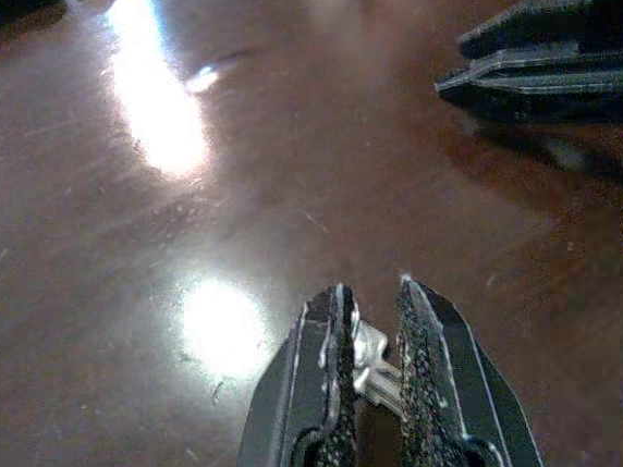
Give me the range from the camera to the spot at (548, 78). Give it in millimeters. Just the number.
152
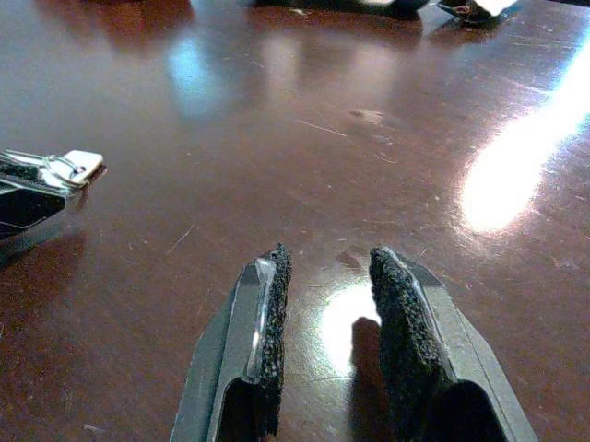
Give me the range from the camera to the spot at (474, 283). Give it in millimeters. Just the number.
123
